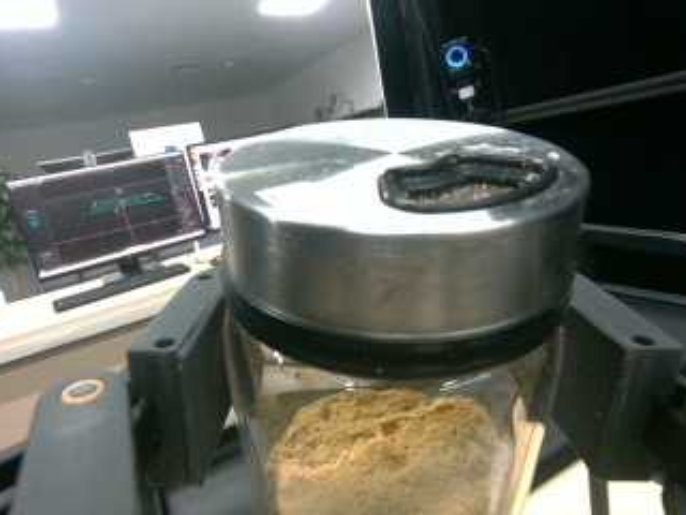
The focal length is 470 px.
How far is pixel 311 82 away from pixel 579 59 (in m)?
4.83

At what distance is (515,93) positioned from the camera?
110.4 cm

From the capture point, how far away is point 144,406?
7.1 cm

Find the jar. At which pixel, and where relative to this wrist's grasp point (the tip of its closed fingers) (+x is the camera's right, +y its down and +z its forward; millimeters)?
[395, 322], offset (-3, 1, -54)

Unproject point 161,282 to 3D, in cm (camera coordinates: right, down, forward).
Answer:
(-55.4, 7.5, 142.5)

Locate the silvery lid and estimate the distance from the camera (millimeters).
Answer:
[401,230], 57 millimeters

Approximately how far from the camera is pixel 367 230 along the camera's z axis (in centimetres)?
5.7

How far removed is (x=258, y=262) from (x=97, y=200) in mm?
1725

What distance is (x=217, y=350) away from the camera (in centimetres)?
8.4

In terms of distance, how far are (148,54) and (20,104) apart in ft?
4.46

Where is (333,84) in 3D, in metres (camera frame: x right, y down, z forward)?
(-0.107, -1.929, 5.206)

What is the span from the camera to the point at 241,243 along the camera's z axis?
0.07 metres

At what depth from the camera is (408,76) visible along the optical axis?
1200mm

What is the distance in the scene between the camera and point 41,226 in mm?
1525

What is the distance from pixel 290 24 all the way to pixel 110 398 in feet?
17.17

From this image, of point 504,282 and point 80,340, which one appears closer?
point 504,282

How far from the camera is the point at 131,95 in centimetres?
502.9

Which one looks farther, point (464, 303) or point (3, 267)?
point (3, 267)

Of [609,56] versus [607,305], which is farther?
[609,56]
